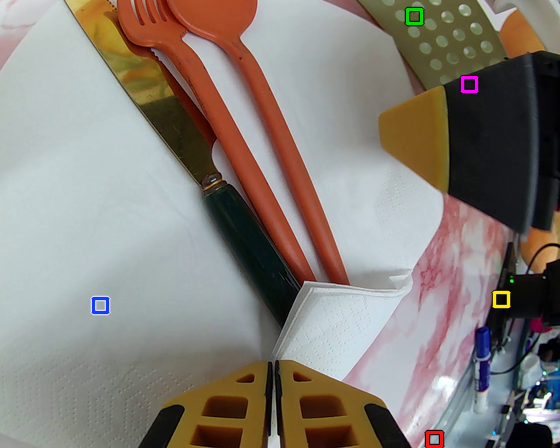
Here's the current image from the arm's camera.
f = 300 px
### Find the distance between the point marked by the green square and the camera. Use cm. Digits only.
14.6

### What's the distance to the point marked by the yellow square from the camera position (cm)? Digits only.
27.9

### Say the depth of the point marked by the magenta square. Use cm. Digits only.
6.7

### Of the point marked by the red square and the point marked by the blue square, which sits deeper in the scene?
point marked by the red square

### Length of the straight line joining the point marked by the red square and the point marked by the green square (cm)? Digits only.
34.8

